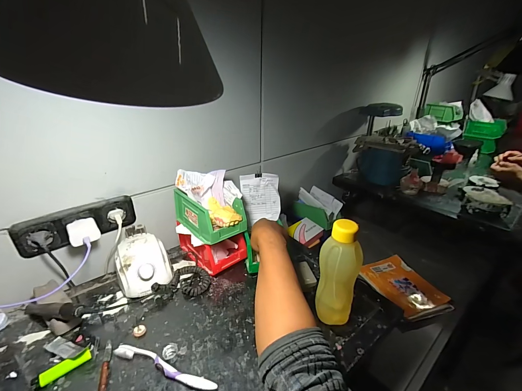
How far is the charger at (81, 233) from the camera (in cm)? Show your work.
Endpoints: (69, 239), (99, 229)
Real size ≈ 6.8 cm
Size in pixels = sqrt((99 - 69)^2 + (239 - 229)^2) = 32 px
Focal length ≈ 260 px
Depth = focal length * real size / size in pixels = 260 * 6.8 / 32 = 55.2 cm
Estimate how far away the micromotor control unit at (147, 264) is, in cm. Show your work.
Endpoints: (143, 232), (143, 296)
Real size ≈ 15.0 cm
Size in pixels = 296 - 232 = 64 px
Depth = focal length * real size / size in pixels = 260 * 15.0 / 64 = 60.9 cm
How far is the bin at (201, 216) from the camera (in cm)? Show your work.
Endpoints: (175, 213), (247, 225)
Real size ≈ 17.5 cm
Size in pixels = sqrt((247 - 175)^2 + (225 - 213)^2) = 73 px
Depth = focal length * real size / size in pixels = 260 * 17.5 / 73 = 62.3 cm
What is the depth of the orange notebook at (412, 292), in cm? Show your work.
Endpoints: (370, 263), (435, 315)
Real size ≈ 25.3 cm
Size in pixels = sqrt((435 - 370)^2 + (315 - 263)^2) = 83 px
Depth = focal length * real size / size in pixels = 260 * 25.3 / 83 = 79.3 cm
